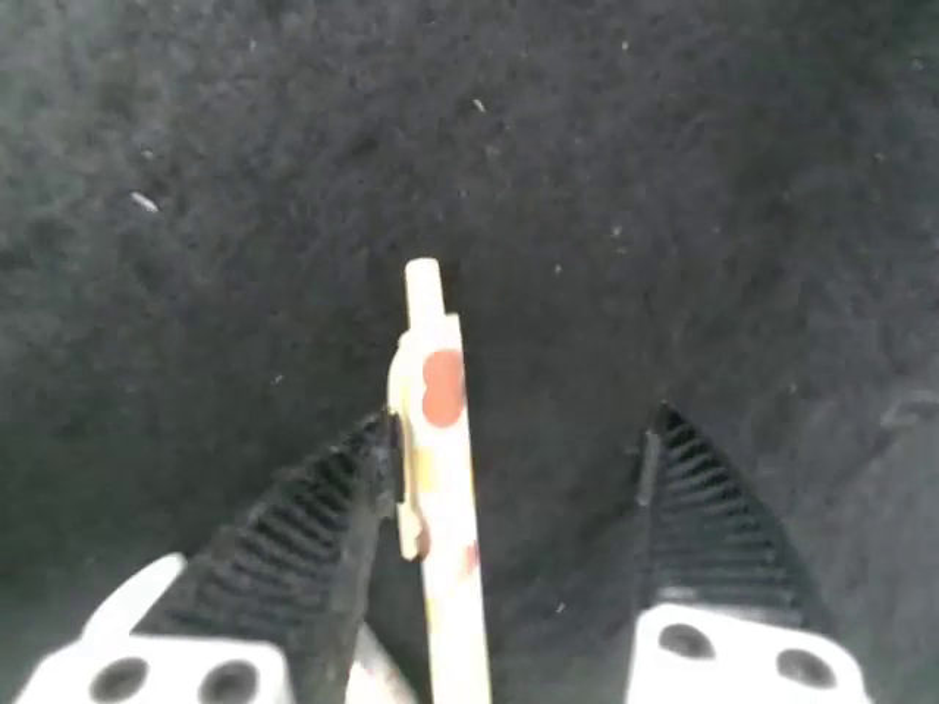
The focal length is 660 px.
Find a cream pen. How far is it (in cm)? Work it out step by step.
Position in the image: (442, 486)
Endpoints: (404, 485), (473, 479)
Size in pixels = sqrt((473 - 404)^2 + (485 - 479)^2) = 69 px
True size: about 1.3 cm
Depth = focal length * true size / size in pixels = 660 * 1.3 / 69 = 12.4 cm
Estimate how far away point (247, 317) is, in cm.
12.4
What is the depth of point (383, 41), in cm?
11.1
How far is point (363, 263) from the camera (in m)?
0.122
